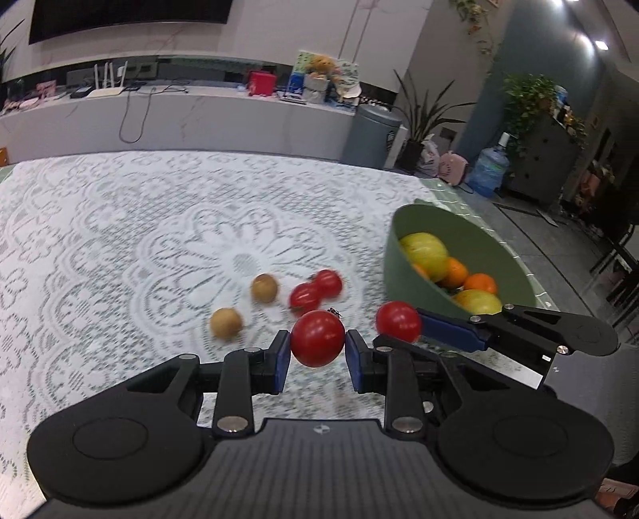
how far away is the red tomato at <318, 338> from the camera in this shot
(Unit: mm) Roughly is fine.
The red tomato at <318, 338> sits 141 mm from the camera.

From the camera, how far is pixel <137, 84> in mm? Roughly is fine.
Relative to the camera, pixel <137, 84> sits at a depth of 1170 mm.

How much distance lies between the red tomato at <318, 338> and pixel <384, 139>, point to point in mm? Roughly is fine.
The segment joining the red tomato at <318, 338> and pixel <384, 139> has a length of 1519 mm.

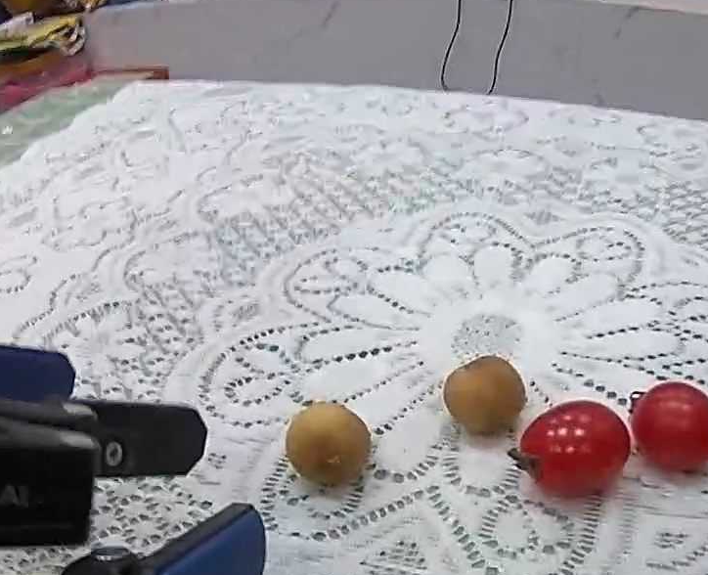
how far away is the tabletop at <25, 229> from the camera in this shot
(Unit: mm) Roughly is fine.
The tabletop at <25, 229> sits 451 mm from the camera.

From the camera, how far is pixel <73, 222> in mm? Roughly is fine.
Relative to the camera, pixel <73, 222> sits at a depth of 447 mm.

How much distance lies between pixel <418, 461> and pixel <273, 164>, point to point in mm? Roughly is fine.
The segment joining pixel <418, 461> and pixel <273, 164> has a length of 284 mm.

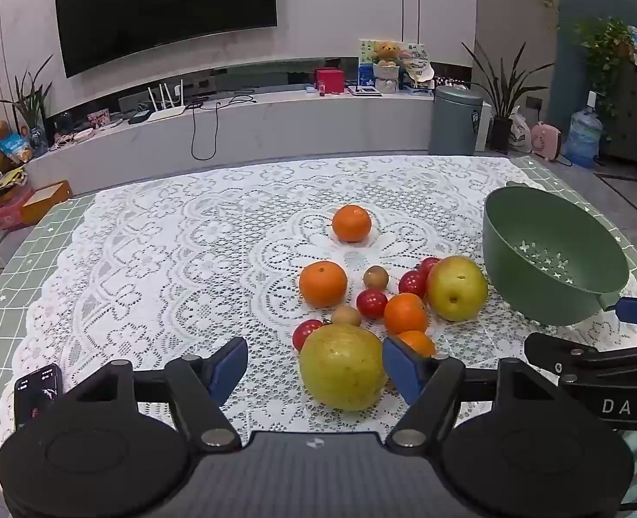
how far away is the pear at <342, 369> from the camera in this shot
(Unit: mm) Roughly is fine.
The pear at <342, 369> sits 211 mm from the camera.

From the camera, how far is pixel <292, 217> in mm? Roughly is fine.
Relative to the camera, pixel <292, 217> sits at a depth of 454 mm.

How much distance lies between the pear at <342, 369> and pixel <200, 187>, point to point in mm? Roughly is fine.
The segment joining the pear at <342, 369> and pixel <200, 187> has a length of 451 mm.

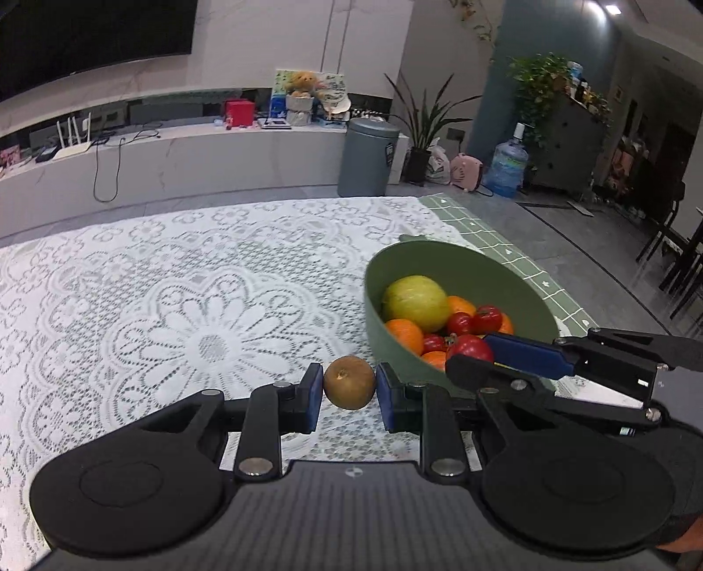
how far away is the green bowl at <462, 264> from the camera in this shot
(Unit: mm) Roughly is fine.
The green bowl at <462, 264> sits 361 mm from the camera.

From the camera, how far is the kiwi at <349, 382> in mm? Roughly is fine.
Relative to the camera, the kiwi at <349, 382> sits at a depth of 141 mm.

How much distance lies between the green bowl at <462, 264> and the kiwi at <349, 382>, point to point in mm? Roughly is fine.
The segment joining the green bowl at <462, 264> and the kiwi at <349, 382> has a length of 264 mm.

